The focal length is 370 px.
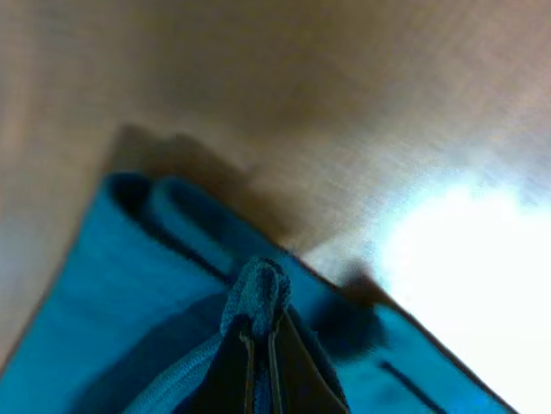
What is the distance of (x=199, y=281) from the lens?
12.9 centimetres

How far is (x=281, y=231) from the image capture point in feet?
0.418

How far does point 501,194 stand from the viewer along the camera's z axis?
4.31 inches

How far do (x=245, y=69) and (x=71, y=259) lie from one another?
0.330ft

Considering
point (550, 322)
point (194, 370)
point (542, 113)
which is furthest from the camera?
point (194, 370)

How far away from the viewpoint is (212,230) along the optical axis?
0.124 m

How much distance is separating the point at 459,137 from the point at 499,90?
0.049 ft

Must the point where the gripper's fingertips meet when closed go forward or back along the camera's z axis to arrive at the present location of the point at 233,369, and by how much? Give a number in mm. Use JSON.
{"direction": "back", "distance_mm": 29}

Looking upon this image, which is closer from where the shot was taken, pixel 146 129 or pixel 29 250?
pixel 146 129

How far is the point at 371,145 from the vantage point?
0.111 metres

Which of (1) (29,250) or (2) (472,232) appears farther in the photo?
(1) (29,250)

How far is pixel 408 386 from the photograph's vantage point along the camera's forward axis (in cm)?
13.4

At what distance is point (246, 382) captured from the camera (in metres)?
0.064

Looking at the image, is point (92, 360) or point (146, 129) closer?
point (146, 129)

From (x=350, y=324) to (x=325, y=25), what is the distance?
95mm

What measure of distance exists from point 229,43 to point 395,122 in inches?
2.09

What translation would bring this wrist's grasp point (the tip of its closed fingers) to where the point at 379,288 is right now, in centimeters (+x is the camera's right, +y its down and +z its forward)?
(4.0, -0.7, 3.4)

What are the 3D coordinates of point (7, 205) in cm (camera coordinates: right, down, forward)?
(-10.8, -0.1, 14.5)

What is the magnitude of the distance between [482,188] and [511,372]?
0.069 m

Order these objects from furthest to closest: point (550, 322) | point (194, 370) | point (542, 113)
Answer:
point (194, 370), point (550, 322), point (542, 113)

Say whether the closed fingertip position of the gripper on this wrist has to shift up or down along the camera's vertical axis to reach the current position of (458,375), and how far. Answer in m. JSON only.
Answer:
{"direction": "down", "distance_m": 0.025}

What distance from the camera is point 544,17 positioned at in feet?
0.300

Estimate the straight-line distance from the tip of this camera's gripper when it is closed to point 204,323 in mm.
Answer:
50

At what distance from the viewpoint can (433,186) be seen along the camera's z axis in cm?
11.2

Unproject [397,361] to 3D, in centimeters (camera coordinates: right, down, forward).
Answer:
(4.2, 5.3, 13.1)

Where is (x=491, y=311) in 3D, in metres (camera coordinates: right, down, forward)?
(0.070, 0.034, 0.124)
